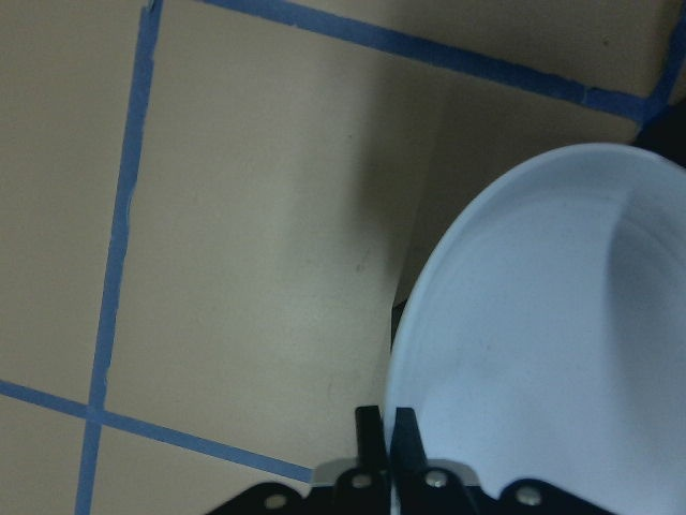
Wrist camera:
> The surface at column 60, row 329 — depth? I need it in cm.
28.9 centimetres.
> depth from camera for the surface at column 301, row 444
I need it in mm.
Approximately 296 millimetres.
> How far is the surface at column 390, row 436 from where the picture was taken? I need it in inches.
Somewhere near 5.5 inches.
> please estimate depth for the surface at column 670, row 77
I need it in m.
I'd estimate 0.228 metres.
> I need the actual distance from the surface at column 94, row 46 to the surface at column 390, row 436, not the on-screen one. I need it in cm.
It's about 23.1 centimetres.
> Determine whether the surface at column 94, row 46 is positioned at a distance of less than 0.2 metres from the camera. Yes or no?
No.
